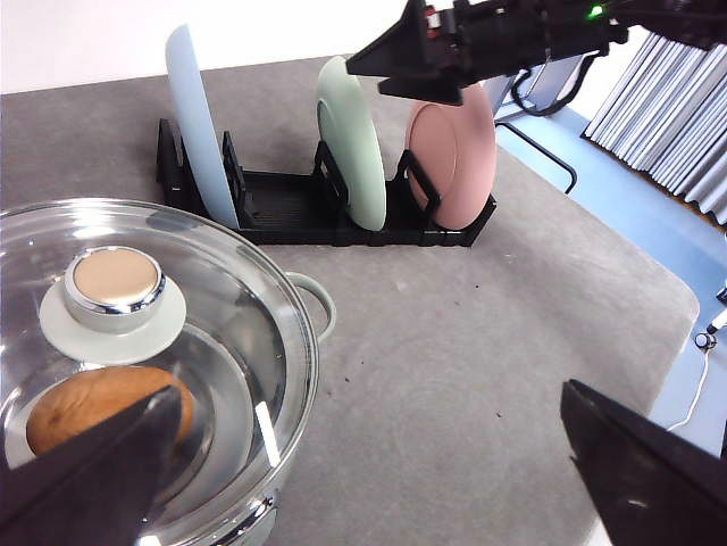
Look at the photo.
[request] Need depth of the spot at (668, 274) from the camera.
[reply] 88.9 cm
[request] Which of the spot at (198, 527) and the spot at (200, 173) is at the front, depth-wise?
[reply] the spot at (198, 527)
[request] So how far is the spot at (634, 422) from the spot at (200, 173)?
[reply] 44.2 cm
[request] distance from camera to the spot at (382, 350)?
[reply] 55.3 cm
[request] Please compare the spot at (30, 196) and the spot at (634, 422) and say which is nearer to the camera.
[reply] the spot at (634, 422)
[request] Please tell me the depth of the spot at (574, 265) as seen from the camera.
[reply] 80.4 cm
